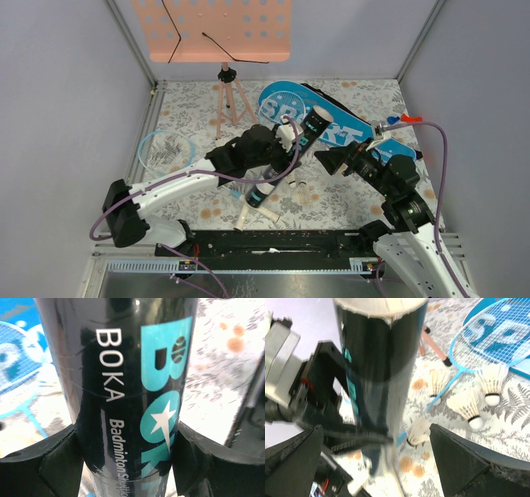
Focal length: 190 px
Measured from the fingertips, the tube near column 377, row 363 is 0.050 m away.
